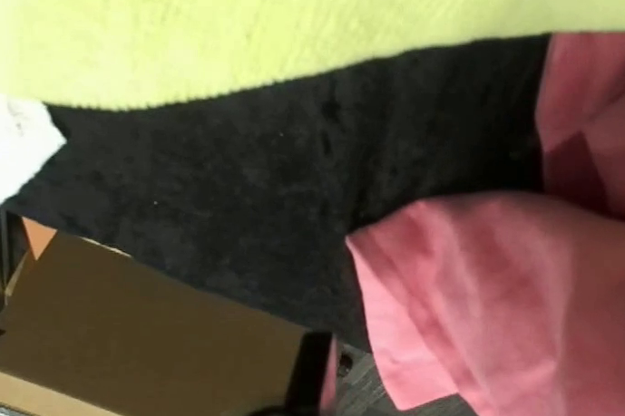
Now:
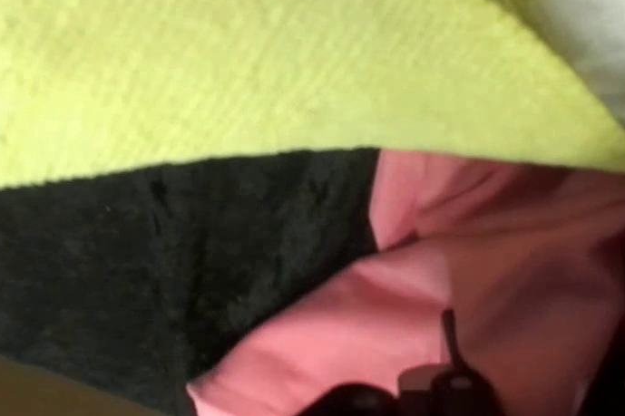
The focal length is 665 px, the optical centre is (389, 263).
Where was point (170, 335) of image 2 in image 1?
[334, 255]
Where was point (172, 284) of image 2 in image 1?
[338, 203]
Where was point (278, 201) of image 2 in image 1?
[438, 111]
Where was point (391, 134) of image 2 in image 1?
[582, 11]
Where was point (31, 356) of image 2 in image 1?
[212, 284]
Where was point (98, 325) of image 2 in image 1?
[271, 250]
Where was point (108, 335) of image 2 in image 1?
[279, 259]
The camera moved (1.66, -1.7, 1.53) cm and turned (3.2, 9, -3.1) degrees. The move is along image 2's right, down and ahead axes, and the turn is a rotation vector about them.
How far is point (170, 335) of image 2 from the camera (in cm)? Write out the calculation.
In image 1: (334, 255)
Lens distortion: small
Corrected for the turn = (334, 255) rotated by (-3.2, -9, 3.1) degrees = (226, 287)
Disparity in x = 226 − 170 = 56 px
Pixels from centre = 226 − 389 = -163 px
Depth = (focal length × move right − pixels from centre × move ahead) / disparity = (665 × 1.66 − (-163) × 1.53) / 56 = (1103.9 − (-249.39)) / 56 = 1353.29 / 56 = 24.2 cm
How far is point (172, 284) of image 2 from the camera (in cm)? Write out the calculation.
In image 1: (338, 203)
Lens distortion: small
Corrected for the turn = (338, 203) rotated by (-3.2, -9, 3.1) degrees = (234, 234)
Disparity in x = 234 − 172 = 62 px
Pixels from centre = 234 − 389 = -155 px
Depth = (focal length × move right − pixels from centre × move ahead) / disparity = (665 × 1.66 − (-155) × 1.53) / 62 = (1103.9 − (-237.15)) / 62 = 1341.05 / 62 = 21.6 cm
